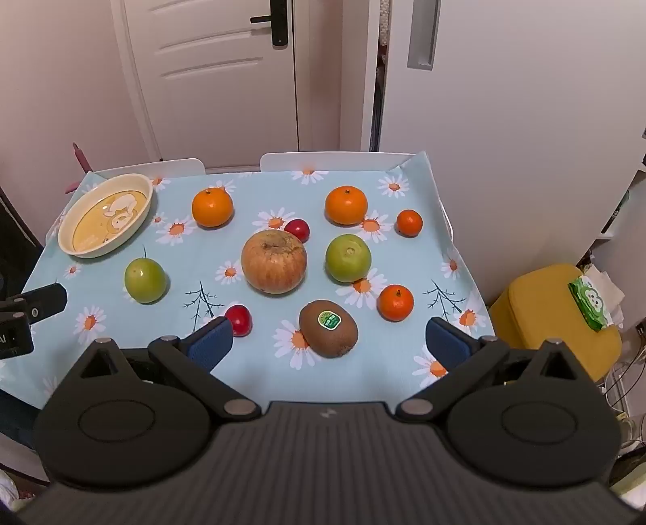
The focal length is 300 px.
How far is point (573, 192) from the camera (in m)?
0.623
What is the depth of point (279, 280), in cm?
30.2
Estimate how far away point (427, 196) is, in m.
0.420
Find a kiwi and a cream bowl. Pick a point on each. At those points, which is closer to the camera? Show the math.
Kiwi: pixel (330, 330), depth ≈ 27.2 cm
Cream bowl: pixel (122, 215), depth ≈ 42.7 cm
Compare the depths: 27.2 < 42.7
Answer: kiwi
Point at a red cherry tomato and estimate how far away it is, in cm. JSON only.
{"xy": [236, 314], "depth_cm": 29.7}
